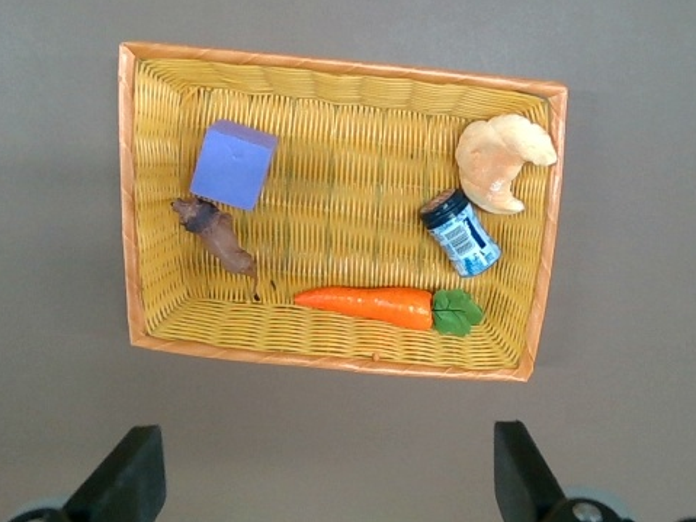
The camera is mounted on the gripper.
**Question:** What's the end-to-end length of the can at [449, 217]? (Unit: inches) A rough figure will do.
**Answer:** 3 inches

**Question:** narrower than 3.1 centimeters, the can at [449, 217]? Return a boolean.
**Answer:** false

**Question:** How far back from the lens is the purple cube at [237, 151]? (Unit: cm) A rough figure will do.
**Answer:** 49 centimeters

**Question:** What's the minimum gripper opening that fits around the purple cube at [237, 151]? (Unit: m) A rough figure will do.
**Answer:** 0.06 meters

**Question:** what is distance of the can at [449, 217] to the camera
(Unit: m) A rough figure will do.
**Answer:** 0.53 meters

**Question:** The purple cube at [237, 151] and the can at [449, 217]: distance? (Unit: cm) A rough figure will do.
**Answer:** 20 centimeters

